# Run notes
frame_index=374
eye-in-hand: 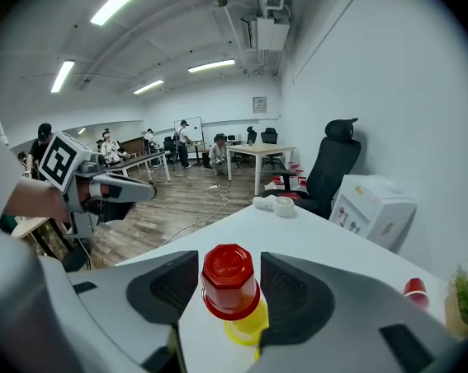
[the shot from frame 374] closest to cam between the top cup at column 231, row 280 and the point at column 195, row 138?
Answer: The top cup at column 231, row 280
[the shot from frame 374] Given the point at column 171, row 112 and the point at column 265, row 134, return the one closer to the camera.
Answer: The point at column 265, row 134
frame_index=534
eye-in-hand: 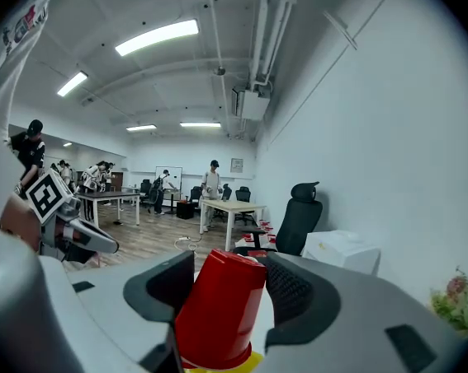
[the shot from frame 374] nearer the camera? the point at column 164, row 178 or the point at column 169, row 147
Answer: The point at column 164, row 178
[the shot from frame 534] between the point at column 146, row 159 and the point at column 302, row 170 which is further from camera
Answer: The point at column 146, row 159
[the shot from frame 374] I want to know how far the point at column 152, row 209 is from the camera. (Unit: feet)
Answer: 6.0 ft
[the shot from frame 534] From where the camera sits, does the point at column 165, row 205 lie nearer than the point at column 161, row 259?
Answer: No
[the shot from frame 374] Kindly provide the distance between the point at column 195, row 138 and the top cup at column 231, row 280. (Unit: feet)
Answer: 17.1 ft
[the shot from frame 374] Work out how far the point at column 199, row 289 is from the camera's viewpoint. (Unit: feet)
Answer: 0.6 ft
